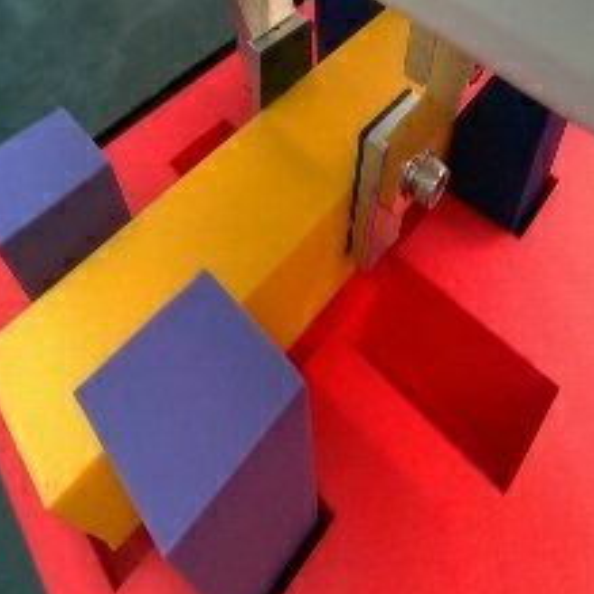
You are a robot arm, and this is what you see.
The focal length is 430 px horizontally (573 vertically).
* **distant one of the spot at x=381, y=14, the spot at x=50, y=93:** the spot at x=50, y=93
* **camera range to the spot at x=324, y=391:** 13.4 cm
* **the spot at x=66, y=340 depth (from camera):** 9.6 cm
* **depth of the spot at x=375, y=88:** 13.5 cm
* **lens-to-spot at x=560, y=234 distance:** 15.6 cm
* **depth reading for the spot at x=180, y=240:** 10.9 cm
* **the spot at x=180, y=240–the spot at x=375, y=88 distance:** 7.3 cm
